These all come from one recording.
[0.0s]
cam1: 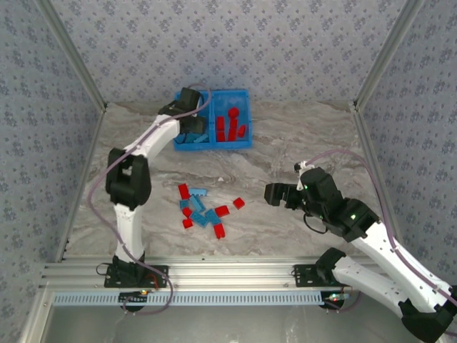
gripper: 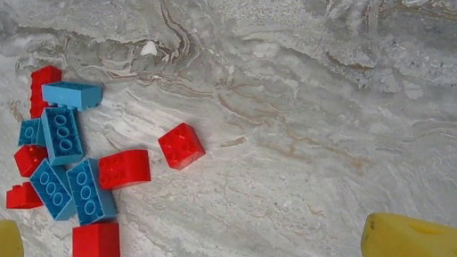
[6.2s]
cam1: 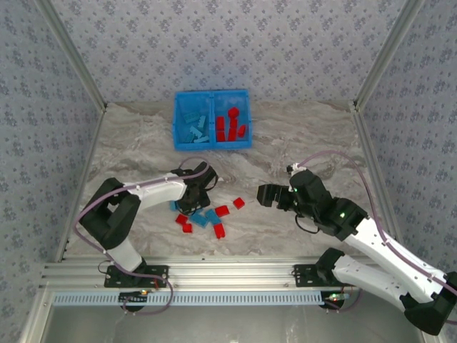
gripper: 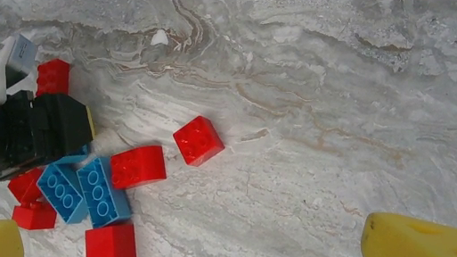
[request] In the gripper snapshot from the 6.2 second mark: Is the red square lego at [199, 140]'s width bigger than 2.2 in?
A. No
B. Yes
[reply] A
